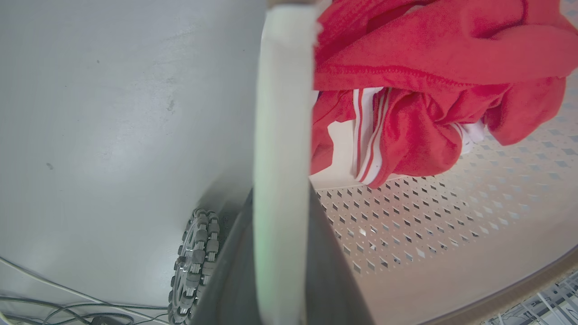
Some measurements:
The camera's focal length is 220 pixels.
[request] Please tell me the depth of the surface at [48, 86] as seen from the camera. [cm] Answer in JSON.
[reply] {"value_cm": 30.3}
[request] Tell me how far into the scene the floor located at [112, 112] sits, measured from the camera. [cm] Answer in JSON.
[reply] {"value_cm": 33.8}
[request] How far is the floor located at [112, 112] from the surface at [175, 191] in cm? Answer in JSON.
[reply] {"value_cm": 17.7}
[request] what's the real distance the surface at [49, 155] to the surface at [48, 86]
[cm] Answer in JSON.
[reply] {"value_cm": 11.5}
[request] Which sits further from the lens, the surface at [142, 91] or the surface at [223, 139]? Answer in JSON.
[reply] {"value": "surface at [223, 139]"}
